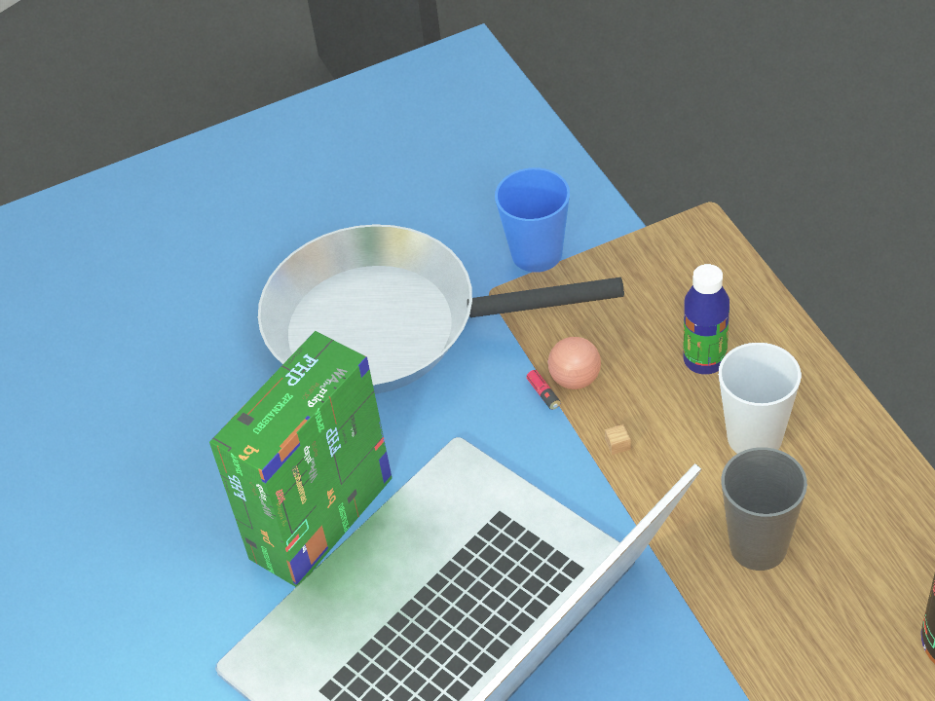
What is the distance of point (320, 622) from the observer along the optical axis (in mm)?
1641

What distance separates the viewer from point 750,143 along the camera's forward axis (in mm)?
3297

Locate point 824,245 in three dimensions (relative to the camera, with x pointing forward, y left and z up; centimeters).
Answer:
(310.7, -66.1, 19.4)

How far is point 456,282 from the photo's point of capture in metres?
1.893

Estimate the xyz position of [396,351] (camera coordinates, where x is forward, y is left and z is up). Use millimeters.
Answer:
(1866, 79, -2)

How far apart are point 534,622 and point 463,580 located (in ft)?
0.280

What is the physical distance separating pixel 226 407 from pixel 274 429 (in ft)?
0.970

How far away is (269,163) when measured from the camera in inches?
82.18

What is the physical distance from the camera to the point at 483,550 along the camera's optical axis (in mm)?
1678

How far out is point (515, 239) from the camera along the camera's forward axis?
1886 millimetres

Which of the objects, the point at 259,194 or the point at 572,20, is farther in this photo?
the point at 572,20

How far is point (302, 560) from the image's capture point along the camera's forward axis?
166.6 cm

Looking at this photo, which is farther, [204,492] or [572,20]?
[572,20]

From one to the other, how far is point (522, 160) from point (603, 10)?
1.639 meters

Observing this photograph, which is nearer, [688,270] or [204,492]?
[204,492]

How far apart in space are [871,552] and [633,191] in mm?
1670

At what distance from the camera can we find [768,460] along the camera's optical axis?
1.613 m
